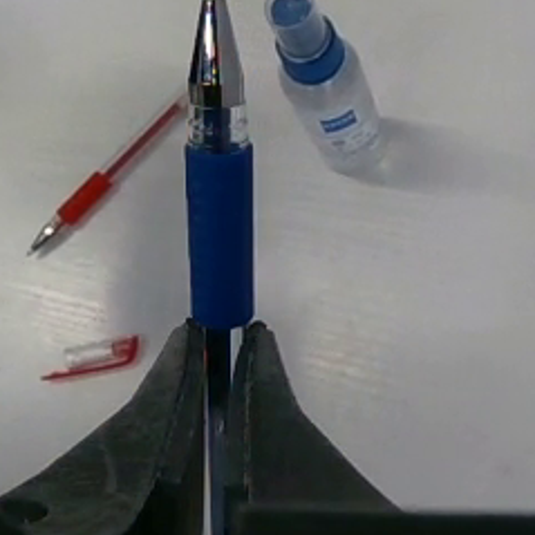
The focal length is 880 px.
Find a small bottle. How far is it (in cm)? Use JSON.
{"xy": [330, 101], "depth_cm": 33.1}
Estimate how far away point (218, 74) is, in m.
0.124
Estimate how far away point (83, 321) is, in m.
0.421
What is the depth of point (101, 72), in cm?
45.5
